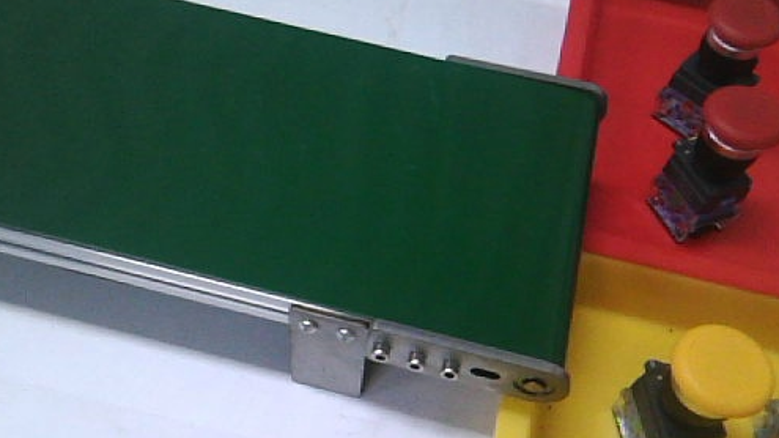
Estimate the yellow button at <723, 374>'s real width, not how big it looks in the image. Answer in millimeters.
The yellow button at <723, 374> measures 36 mm across.
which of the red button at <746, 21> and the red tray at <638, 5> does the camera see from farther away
Between the red button at <746, 21> and the red tray at <638, 5>, the more distant from the lens is the red tray.
